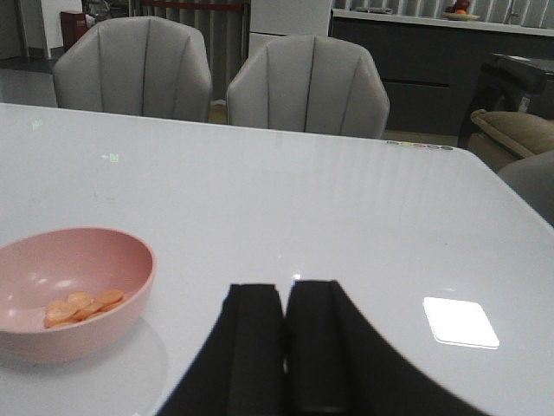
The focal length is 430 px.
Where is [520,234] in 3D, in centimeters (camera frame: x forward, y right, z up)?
(58.8, 33.7, -5.0)

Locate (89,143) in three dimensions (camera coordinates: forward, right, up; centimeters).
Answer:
(75.6, -32.6, 9.6)

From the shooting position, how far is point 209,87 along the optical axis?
127.8 centimetres

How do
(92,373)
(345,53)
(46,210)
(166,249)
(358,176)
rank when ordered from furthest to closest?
1. (345,53)
2. (358,176)
3. (46,210)
4. (166,249)
5. (92,373)

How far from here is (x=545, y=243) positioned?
0.569 metres

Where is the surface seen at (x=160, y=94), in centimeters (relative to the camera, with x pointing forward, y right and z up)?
(137.7, -36.7, 33.1)

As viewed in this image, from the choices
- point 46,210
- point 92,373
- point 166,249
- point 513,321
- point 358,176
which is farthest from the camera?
point 358,176

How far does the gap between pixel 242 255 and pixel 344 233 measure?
0.143m

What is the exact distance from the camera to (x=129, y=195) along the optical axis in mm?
587

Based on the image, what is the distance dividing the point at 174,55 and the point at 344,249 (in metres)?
1.043

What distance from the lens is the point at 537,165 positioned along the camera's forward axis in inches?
29.08

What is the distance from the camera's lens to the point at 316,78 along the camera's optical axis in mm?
1316

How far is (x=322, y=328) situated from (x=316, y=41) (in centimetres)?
133.3

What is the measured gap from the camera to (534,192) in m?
0.730

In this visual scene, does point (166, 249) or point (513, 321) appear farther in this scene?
point (166, 249)

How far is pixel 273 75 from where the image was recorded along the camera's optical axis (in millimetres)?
1302

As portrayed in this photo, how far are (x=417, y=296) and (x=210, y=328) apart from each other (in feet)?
0.700

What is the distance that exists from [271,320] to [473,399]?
0.300 m

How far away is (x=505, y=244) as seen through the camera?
55.9cm

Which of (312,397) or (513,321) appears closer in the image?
(312,397)

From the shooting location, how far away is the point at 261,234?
1.719 feet

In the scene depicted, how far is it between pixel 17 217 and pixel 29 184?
0.099 m

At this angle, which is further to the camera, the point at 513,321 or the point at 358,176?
the point at 358,176
